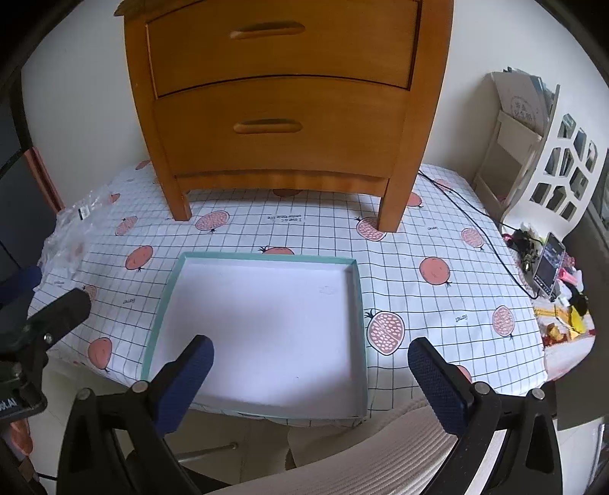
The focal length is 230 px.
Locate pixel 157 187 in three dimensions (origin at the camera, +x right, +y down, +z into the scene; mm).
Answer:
(-437, -233, 549)

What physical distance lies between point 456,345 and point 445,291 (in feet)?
0.355

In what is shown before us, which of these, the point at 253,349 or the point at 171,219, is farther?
the point at 171,219

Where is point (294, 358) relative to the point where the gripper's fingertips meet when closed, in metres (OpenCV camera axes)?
(-0.021, 0.090, 0.183)

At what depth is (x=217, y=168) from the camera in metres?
0.349

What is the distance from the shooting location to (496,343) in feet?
1.052

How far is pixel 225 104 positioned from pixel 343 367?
1.344 ft

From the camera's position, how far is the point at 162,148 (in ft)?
1.014

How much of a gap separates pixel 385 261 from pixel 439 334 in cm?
17.0

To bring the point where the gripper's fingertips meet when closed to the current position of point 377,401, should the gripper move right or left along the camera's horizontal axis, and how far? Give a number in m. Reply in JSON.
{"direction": "right", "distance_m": 0.094}

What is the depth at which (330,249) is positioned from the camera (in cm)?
43.6

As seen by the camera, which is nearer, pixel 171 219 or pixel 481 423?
pixel 481 423

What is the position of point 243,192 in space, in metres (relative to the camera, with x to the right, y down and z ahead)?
(-0.157, -0.182, 0.534)

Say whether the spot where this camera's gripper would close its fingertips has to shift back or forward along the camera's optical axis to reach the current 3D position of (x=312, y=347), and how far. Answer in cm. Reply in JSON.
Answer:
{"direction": "forward", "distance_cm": 19.4}

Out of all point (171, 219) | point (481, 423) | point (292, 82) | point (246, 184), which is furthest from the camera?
point (171, 219)

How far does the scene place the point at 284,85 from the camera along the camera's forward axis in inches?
9.47

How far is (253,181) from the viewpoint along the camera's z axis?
1.237 ft

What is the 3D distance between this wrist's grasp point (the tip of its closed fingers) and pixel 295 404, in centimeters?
20.2

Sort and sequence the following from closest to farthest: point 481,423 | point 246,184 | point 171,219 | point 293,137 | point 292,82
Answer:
1. point 481,423
2. point 292,82
3. point 293,137
4. point 246,184
5. point 171,219

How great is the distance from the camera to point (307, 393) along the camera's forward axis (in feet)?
0.923

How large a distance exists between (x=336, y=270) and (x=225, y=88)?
343mm

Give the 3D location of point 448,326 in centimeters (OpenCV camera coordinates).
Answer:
(24.3, 10.2, 34.8)

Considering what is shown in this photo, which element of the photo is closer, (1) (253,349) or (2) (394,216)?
(1) (253,349)

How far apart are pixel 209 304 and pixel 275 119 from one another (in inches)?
11.89

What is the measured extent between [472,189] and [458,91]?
377mm

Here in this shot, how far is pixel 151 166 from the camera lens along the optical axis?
62.5 cm

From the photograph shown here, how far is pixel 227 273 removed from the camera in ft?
1.280
